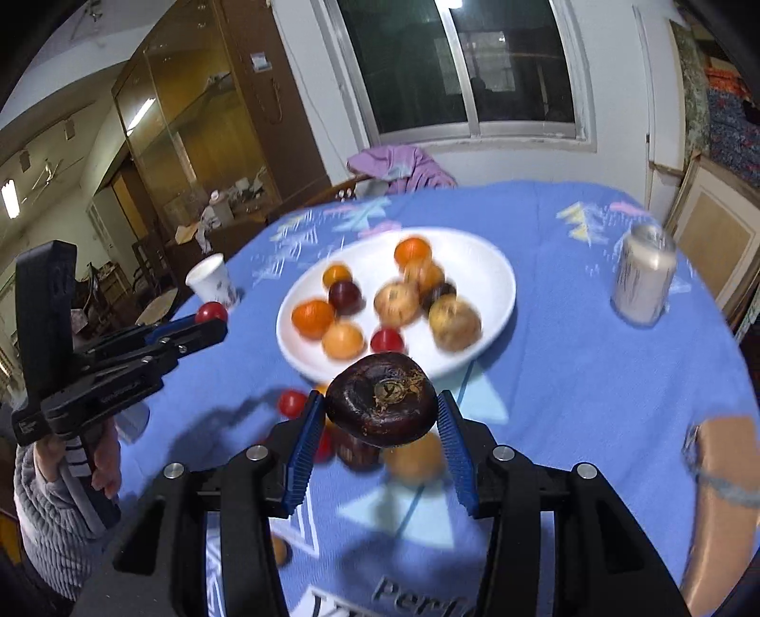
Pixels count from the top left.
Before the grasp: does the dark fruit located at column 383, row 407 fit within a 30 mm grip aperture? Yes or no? No
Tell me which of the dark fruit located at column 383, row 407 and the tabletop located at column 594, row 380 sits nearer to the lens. Going with the dark fruit.
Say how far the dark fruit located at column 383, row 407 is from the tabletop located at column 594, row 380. Roughly 19.9 cm.
